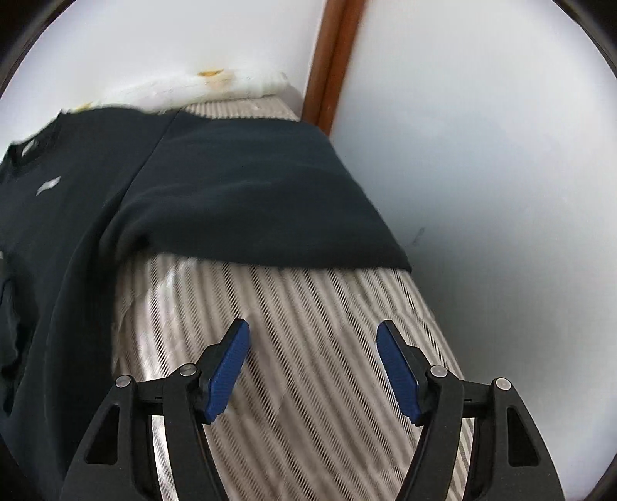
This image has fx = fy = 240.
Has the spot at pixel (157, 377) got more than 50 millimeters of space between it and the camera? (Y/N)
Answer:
Y.
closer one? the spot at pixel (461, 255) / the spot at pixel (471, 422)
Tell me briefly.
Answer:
The spot at pixel (471, 422) is nearer the lens.
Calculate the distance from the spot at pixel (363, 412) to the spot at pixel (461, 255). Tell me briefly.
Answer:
~224 millimeters
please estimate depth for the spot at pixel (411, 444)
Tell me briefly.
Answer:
Roughly 105 millimeters from the viewpoint.
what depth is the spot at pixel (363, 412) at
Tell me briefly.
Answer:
Roughly 115 millimeters.
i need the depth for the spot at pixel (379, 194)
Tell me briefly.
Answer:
362 millimeters or so.
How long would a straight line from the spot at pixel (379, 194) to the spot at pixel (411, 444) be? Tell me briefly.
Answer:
approx 342 millimeters
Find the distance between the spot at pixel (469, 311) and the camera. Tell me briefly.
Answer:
About 250 millimeters from the camera.
